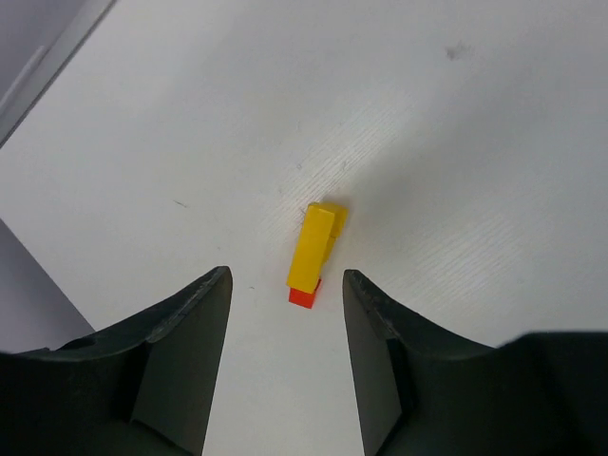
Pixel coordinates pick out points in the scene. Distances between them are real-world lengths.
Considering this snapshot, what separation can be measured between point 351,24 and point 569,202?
0.817 ft

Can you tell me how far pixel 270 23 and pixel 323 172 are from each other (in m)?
0.148

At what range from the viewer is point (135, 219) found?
1.340ft

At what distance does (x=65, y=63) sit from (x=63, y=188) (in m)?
0.137

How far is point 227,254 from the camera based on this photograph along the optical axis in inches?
15.46

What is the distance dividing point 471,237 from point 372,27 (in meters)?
0.210

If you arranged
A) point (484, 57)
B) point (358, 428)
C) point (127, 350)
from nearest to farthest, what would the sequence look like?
point (127, 350) < point (484, 57) < point (358, 428)

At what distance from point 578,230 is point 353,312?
0.303 metres

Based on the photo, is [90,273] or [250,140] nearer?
[250,140]

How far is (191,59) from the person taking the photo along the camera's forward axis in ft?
1.202

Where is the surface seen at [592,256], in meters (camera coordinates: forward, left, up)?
(0.324, -0.258, -0.020)

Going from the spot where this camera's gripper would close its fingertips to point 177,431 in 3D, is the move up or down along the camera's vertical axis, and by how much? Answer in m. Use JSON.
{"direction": "down", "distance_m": 0.032}

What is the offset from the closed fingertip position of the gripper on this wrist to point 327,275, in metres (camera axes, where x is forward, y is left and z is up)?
(0.226, -0.033, -0.025)

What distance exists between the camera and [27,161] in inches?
16.74

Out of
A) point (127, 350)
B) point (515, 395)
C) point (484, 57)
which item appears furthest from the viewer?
point (484, 57)

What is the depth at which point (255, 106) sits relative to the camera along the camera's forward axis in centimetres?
36.1

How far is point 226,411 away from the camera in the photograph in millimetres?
427

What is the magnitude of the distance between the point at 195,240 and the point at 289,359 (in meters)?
0.163

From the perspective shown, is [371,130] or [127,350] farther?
[371,130]

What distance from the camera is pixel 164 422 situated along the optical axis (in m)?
0.083

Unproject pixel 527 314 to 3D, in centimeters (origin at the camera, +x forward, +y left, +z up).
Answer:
(34.3, -21.2, -7.5)

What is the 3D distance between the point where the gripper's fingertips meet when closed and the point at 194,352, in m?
0.054

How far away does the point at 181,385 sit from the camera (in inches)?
3.72

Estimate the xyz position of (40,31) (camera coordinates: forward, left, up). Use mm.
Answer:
(390, 276, 215)

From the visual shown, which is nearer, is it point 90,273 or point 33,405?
point 33,405

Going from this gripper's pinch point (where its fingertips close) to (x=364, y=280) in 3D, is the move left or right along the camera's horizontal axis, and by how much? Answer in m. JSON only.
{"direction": "right", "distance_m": 0.027}

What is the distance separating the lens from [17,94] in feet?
1.377
